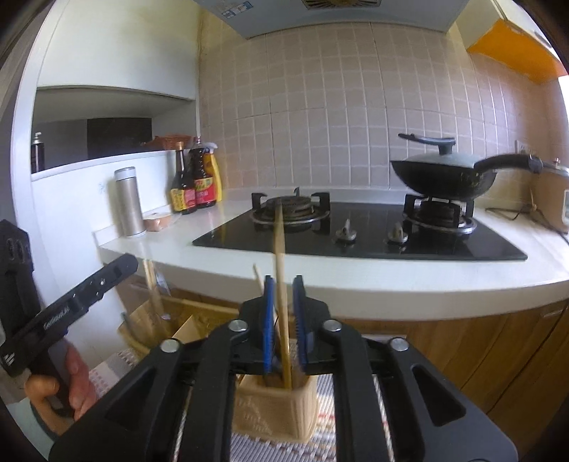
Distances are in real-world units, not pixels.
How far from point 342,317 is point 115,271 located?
0.276 metres

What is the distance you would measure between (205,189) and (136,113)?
59.6cm

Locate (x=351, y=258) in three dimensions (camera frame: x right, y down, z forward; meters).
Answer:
(0.109, 0.044, 0.340)

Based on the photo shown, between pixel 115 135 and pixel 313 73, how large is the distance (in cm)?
93.3

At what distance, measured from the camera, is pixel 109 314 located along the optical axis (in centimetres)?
49.1

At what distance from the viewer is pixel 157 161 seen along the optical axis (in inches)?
27.21

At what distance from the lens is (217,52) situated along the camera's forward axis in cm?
74.4

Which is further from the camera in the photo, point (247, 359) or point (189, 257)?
point (189, 257)

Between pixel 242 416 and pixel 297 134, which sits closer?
pixel 242 416

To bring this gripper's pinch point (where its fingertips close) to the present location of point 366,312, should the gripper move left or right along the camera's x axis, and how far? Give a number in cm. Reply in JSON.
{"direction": "right", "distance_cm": 10.9}

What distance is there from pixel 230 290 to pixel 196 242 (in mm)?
174

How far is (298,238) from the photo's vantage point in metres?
0.439

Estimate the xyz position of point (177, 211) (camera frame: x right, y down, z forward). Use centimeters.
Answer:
(-40.7, -7.4, 76.7)

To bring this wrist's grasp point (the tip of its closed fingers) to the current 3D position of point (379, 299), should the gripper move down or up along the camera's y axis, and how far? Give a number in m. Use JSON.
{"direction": "down", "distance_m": 0.052}

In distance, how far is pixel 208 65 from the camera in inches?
30.66

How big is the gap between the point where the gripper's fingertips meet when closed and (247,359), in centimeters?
6.8

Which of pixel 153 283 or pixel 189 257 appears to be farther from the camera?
pixel 189 257

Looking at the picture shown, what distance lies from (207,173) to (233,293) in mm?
636

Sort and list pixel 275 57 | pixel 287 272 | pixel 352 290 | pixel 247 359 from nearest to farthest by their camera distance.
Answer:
pixel 247 359
pixel 352 290
pixel 287 272
pixel 275 57

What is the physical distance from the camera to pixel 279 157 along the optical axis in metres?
0.845

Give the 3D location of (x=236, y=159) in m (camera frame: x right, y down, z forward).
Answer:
(-0.206, -0.314, 0.899)

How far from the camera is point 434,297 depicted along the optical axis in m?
0.228

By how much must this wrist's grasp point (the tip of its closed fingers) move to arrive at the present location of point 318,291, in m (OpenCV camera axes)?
(0.044, 0.042, 0.148)

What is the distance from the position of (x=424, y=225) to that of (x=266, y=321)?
491 millimetres

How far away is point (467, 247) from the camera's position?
12.48 inches

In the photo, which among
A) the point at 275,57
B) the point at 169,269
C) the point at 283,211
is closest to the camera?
the point at 169,269

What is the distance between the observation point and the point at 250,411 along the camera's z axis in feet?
0.423
